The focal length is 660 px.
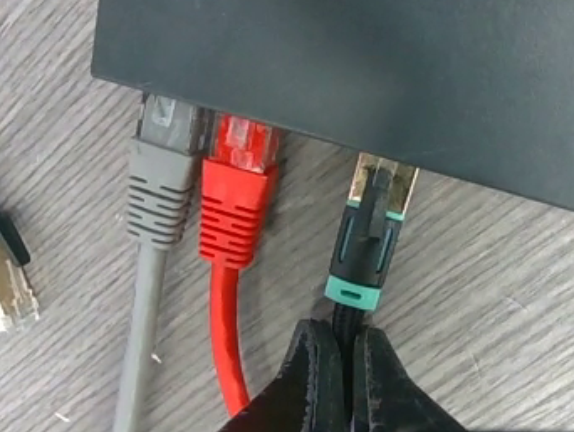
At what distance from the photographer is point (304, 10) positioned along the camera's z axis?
0.113m

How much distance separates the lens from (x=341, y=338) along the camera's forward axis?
0.135m

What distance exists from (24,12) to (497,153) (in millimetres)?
105

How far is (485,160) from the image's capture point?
11.2 cm

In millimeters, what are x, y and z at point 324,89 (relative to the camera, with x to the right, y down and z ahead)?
(7, -21, 115)

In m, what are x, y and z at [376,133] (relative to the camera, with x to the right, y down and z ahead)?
(0.016, -0.014, 0.115)

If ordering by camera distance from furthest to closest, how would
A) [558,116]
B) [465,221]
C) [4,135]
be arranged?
[4,135] → [465,221] → [558,116]

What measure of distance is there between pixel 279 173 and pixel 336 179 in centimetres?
1.3

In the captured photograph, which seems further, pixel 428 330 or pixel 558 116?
pixel 428 330

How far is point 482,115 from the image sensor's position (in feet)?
0.361

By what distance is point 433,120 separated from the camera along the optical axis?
112mm

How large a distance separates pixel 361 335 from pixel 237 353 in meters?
0.033

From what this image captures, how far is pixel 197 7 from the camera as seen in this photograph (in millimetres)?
117

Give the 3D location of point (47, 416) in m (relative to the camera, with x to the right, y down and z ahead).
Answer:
(-0.063, 0.053, 0.179)

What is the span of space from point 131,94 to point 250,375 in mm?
70

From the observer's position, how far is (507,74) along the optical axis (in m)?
0.108

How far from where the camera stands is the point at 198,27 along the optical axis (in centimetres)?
11.8

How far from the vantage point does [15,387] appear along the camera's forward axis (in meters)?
0.178

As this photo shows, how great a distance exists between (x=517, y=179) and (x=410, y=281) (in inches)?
1.63

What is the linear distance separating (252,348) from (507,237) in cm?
6.5

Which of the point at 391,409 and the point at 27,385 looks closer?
the point at 391,409

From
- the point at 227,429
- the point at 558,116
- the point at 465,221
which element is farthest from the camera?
the point at 465,221

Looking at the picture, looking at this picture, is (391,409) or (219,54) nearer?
(391,409)
